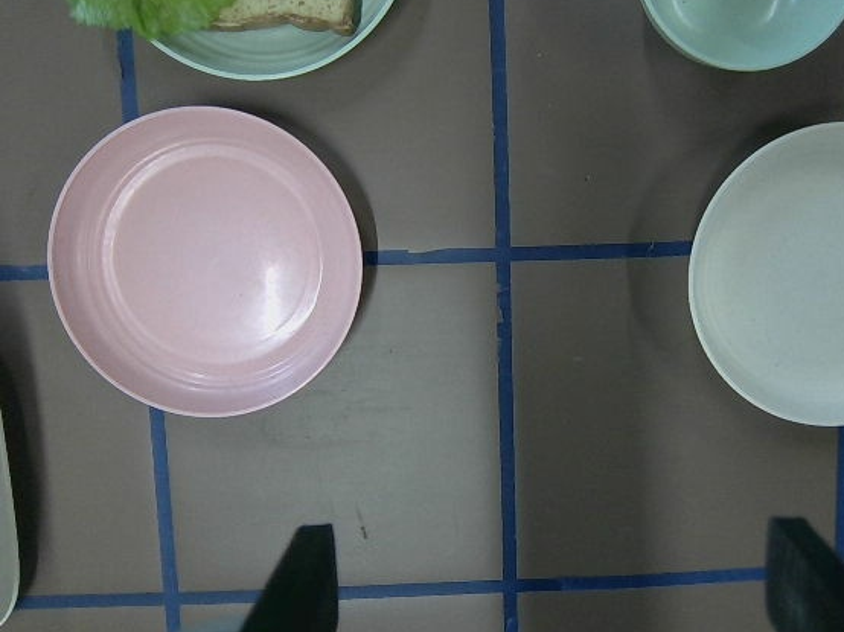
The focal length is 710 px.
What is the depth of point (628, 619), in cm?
51.5
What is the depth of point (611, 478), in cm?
50.3
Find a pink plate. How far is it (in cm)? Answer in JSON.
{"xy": [204, 252], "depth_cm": 47.3}
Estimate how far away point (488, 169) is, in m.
0.48
